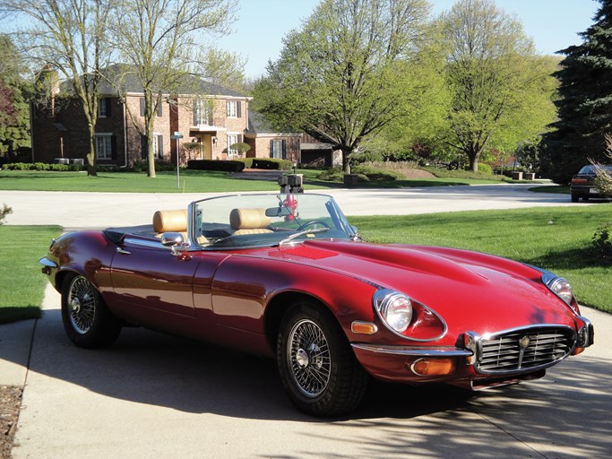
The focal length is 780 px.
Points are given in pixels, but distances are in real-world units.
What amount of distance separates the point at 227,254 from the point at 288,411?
4.17 ft

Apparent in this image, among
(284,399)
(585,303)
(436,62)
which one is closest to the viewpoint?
(284,399)

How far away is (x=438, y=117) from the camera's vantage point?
49344mm

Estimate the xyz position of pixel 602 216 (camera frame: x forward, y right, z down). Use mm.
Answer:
(17172, 6569, -288)

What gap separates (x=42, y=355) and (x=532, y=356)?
3992mm

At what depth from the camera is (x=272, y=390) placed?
214 inches

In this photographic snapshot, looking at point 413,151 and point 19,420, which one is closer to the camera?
point 19,420

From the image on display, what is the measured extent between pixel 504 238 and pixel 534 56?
50824 mm

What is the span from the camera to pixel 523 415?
480 centimetres

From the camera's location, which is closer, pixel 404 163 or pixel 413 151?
pixel 404 163

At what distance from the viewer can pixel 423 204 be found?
90.5ft

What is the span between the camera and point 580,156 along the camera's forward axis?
3944 centimetres

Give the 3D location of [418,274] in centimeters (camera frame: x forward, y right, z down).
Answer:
(491, 71, 29)

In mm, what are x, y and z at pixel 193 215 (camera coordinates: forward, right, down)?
(6000, -867, -107)

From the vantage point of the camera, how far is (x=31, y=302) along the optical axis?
28.3 ft

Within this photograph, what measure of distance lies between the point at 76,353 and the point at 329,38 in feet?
137

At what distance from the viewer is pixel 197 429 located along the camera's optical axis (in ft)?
15.1

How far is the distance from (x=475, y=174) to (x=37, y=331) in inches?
2281

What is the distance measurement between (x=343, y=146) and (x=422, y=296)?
46225 mm

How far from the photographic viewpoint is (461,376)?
4.38m

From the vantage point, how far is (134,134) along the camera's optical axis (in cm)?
6112

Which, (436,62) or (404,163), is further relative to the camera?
(404,163)

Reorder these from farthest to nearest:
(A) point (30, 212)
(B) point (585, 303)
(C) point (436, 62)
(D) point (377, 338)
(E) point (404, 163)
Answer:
1. (E) point (404, 163)
2. (C) point (436, 62)
3. (A) point (30, 212)
4. (B) point (585, 303)
5. (D) point (377, 338)
